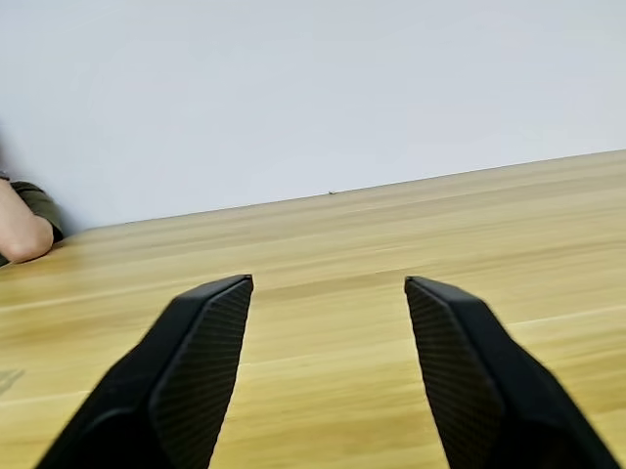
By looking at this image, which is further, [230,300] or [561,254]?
[561,254]

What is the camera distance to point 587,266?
1.012 feet

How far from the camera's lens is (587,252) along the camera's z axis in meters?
0.335

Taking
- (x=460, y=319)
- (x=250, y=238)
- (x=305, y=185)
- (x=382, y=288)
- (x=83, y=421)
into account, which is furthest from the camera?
(x=305, y=185)

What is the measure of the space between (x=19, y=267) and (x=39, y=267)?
5.5cm

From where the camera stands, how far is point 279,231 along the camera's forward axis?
0.551m

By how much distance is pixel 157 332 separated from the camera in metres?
0.064

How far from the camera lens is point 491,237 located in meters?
0.400

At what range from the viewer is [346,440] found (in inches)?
6.77

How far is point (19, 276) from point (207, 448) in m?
0.655

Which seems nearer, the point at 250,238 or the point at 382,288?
the point at 382,288

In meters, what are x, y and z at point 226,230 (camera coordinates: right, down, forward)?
(-0.189, -0.049, 0.610)

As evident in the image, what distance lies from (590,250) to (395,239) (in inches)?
8.71

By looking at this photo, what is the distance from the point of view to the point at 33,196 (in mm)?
687

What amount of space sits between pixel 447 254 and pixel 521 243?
94 mm

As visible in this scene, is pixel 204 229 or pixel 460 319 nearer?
pixel 460 319

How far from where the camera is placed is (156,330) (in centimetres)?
6.4

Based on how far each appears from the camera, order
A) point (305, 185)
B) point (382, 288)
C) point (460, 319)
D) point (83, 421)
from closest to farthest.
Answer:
point (83, 421) < point (460, 319) < point (382, 288) < point (305, 185)

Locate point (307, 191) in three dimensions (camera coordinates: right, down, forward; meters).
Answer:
(-0.026, -0.160, 0.752)

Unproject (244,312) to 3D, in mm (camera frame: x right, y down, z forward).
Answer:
(-24, 19, 96)

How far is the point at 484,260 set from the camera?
1.146 ft

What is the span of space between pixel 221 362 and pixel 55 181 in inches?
35.50
